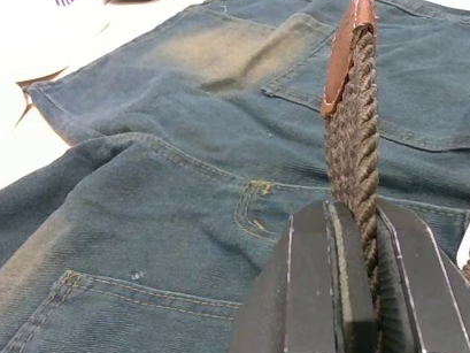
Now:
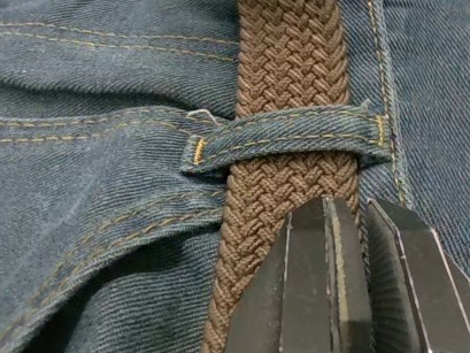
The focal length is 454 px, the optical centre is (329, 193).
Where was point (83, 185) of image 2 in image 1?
out of view
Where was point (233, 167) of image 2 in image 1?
out of view
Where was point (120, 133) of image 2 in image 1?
out of view
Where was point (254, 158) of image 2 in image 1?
out of view
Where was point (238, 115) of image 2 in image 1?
out of view
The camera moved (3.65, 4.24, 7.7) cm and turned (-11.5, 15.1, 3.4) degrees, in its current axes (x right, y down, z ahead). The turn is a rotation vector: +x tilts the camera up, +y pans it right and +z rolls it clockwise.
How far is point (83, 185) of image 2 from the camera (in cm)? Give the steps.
Same point in image 1: out of view, so can't triangulate
Depth ≈ 10.5 cm
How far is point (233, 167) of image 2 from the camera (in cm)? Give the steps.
Same point in image 1: out of view, so can't triangulate
Depth ≈ 10.3 cm
